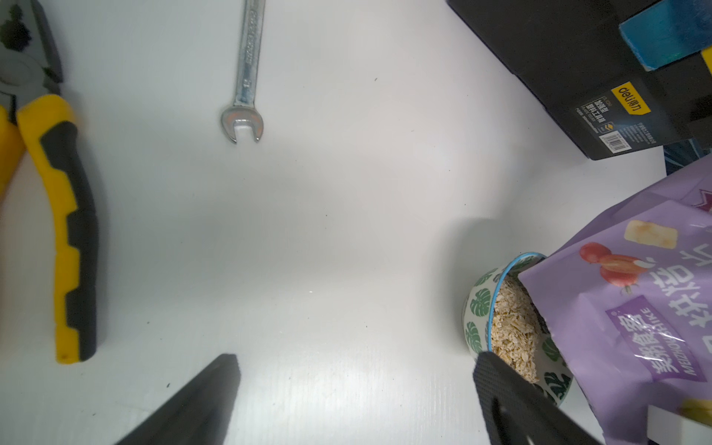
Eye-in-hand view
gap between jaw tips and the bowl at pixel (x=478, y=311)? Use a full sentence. The Euclidean distance from the gripper fingertips to the bowl at pixel (x=478, y=311) is 0.144 meters.
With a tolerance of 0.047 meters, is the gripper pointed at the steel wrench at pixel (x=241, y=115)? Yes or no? no
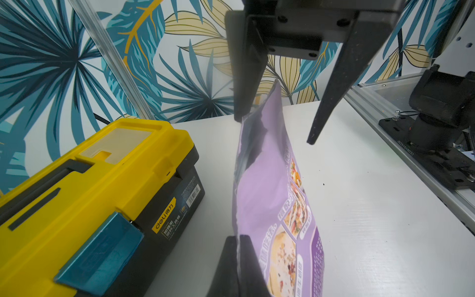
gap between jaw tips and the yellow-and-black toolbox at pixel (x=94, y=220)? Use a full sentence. The Euclidean distance from the gripper fingertips to the yellow-and-black toolbox at pixel (x=94, y=220) is 0.173 meters.
